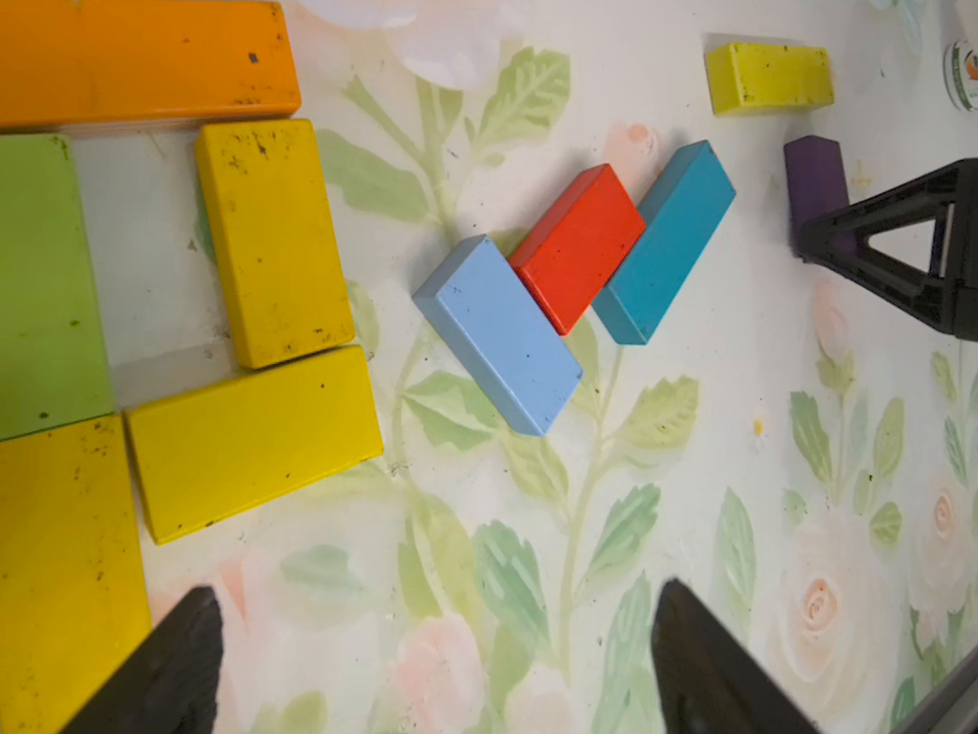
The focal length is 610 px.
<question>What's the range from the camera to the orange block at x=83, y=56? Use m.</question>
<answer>0.141 m</answer>
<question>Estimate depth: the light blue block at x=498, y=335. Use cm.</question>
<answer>19.6 cm</answer>
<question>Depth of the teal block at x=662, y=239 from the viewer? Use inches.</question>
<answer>9.5 in</answer>
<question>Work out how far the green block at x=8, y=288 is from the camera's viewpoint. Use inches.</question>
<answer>5.1 in</answer>
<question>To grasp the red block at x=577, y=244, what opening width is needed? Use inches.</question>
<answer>1.3 in</answer>
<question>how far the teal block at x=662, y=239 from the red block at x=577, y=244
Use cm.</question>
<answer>4.6 cm</answer>
